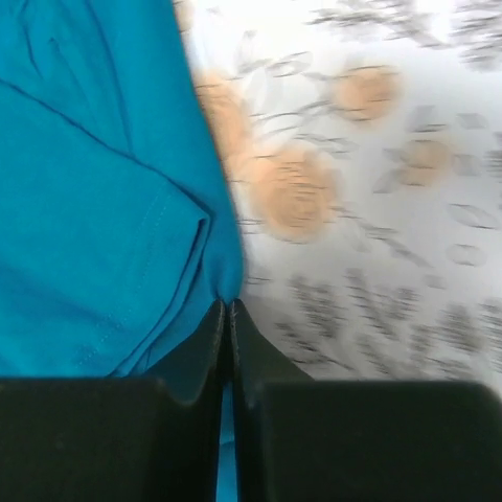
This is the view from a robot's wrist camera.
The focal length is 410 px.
Question: Taking x to grow rightward, would the offset dx = x_centre - x_object for the floral cloth @ [390, 131] be positive or negative? Return JSON.
Answer: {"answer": "negative"}

Question: If you stood where the camera is, facing the same way, which way, left or right, would you turn your head to look straight at the floral cloth @ [390, 131]? Return JSON.
Answer: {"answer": "right"}

